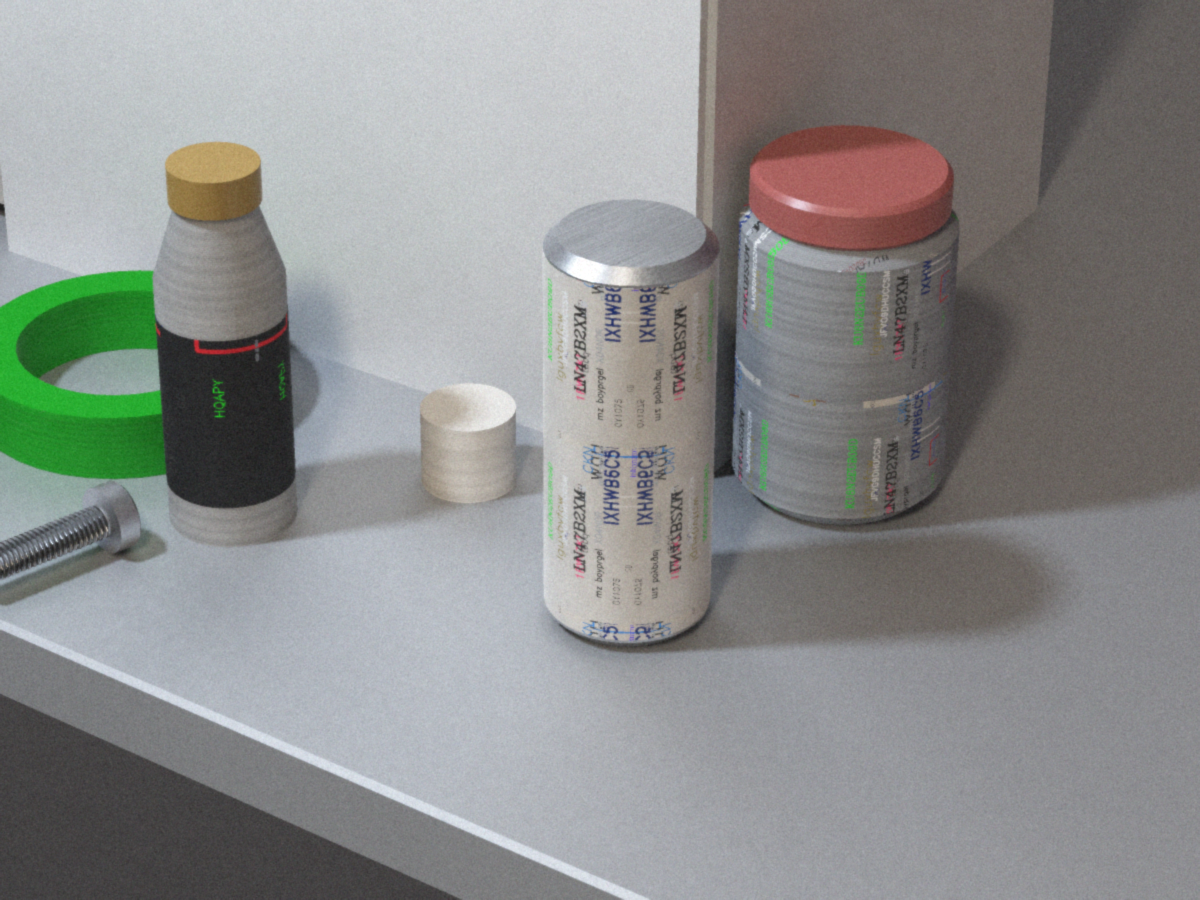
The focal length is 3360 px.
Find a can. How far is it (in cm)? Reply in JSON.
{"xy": [629, 420], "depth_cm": 100.9}
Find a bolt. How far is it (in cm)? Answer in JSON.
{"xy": [76, 530], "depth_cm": 108.6}
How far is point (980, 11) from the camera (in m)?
1.22
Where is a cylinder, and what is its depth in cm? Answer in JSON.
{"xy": [468, 443], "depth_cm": 111.7}
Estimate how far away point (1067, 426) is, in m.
1.18
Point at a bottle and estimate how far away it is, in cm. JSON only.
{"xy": [223, 353], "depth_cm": 106.7}
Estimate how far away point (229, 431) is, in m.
1.08
